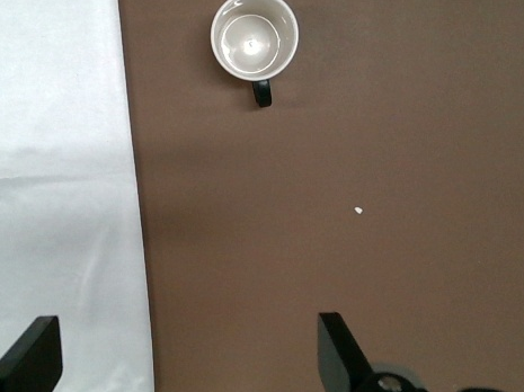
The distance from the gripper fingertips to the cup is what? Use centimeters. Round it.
45 cm

